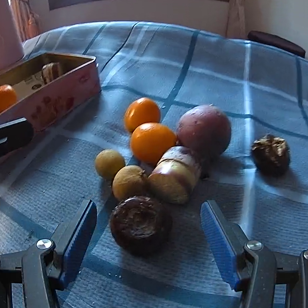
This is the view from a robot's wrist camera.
depth reading for the pink tin tray @ (65,96)	0.23m
camera range to the surface at (141,92)	0.27m
measured depth of the surface at (104,252)	0.13m
the purple round fruit @ (204,130) camera distance	0.16m
